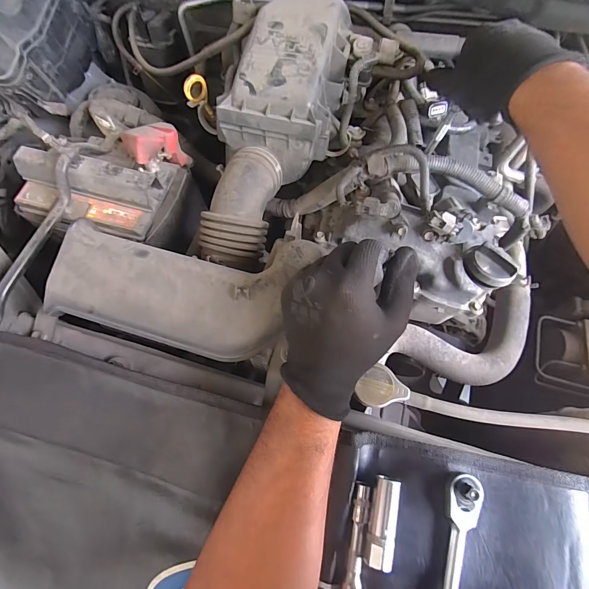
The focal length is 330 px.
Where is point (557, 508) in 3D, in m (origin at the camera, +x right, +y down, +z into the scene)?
(0.217, 0.177, 0.278)

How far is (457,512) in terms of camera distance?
278 millimetres

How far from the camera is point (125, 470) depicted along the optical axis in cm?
31.1

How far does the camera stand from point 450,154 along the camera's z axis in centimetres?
50.0

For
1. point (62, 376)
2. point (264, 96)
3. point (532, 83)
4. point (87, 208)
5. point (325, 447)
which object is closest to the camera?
point (325, 447)

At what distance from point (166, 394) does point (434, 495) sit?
0.264m

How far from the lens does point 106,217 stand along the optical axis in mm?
426

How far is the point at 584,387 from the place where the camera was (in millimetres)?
501

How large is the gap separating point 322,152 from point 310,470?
358 millimetres

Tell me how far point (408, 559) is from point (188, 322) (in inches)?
11.08

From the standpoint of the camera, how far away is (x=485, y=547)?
0.914 ft

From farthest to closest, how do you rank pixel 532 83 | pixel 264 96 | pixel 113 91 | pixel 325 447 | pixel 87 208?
pixel 113 91
pixel 87 208
pixel 264 96
pixel 532 83
pixel 325 447

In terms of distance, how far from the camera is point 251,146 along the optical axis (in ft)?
1.374

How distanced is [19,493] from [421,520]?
0.368 metres

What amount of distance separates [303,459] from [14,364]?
1.013 feet

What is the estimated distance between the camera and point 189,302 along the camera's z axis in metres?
0.318

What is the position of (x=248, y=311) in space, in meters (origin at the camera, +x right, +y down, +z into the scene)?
(-0.044, 0.016, 0.315)

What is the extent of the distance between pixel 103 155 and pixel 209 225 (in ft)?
0.723

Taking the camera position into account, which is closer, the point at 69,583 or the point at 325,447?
the point at 325,447

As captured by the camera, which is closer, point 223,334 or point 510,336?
point 223,334

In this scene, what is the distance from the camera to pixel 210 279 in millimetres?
323

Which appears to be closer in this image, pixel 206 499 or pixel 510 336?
pixel 206 499

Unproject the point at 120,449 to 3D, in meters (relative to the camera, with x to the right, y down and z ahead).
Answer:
(-0.169, 0.150, 0.316)
